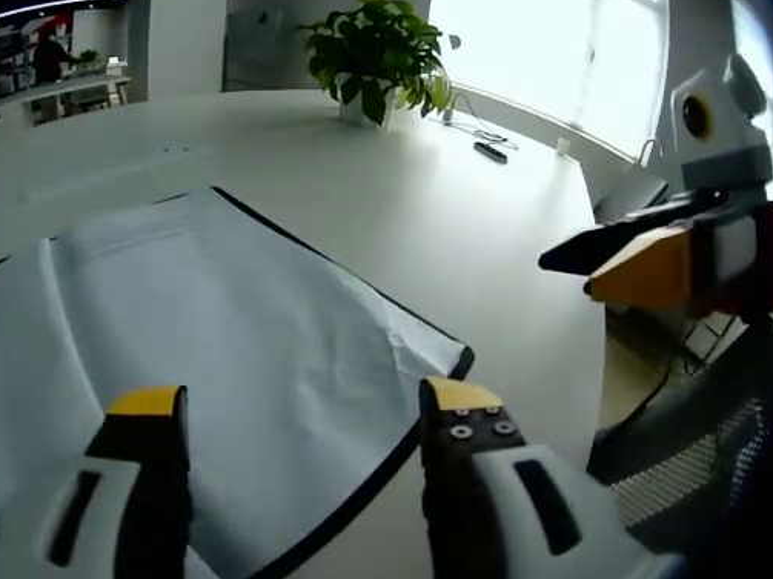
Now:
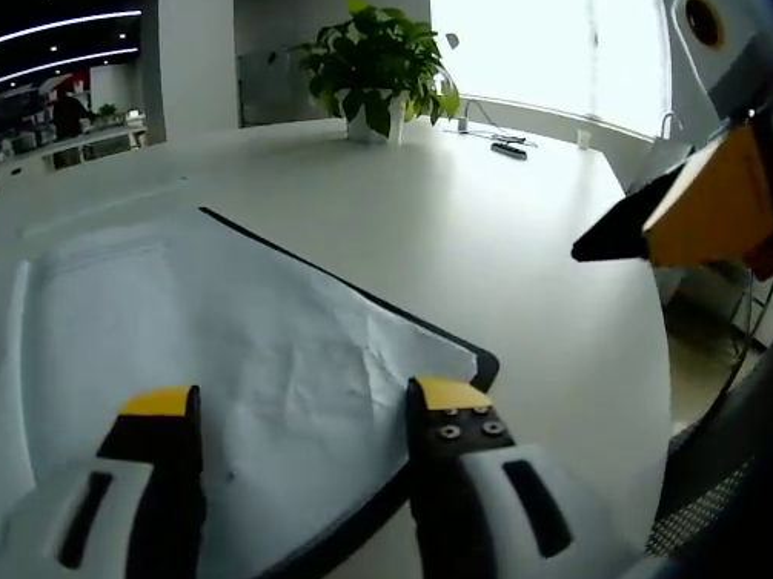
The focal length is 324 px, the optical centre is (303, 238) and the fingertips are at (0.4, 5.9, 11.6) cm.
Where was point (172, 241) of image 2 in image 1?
[198, 227]
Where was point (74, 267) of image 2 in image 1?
[106, 251]
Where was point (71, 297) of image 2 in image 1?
[107, 283]
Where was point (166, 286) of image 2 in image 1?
[198, 273]
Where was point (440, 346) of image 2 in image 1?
[433, 339]
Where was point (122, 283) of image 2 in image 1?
[155, 268]
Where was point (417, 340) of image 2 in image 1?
[417, 333]
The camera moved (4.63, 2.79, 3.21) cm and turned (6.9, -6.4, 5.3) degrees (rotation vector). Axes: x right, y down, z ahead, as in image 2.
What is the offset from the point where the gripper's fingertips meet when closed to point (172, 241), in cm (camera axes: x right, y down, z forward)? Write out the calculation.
In image 1: (198, 227)
Lens distortion: small
Corrected for the turn = (198, 227) rotated by (-6.9, 6.4, -5.3) degrees = (238, 274)
Parallax in x = 238 - 172 = 66 px
Pixels from centre = 238 - 303 = -65 px
Depth = (focal length · move right - pixels from centre · move ahead) / parallax = (324 · 4.63 - (-65) · 3.21) / 66 = (1500.12 - (-208.65)) / 66 = 1708.77 / 66 = 25.9 cm
Right of the camera ≈ -11.1 cm
Down from the camera ≈ 0.3 cm
From the fingertips = (right, down, depth) - fingertips = (-11.1, 0.3, 25.9) - (0.4, 5.9, 11.6) = (-11.5, -5.6, 14.3) cm
Is that point where the fingertips would close? no
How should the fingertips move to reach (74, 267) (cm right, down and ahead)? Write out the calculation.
In image 1: (106, 251)
Lens distortion: too large to triangulate
Depth by eye ≈ 20.5 cm
Right of the camera ≈ -17.8 cm
Down from the camera ≈ 2.3 cm
From the fingertips = (right, down, depth) - fingertips = (-17.8, 2.3, 20.5) - (0.4, 5.9, 11.6) = (-18.2, -3.6, 8.9) cm
Is that point where the fingertips would close? no
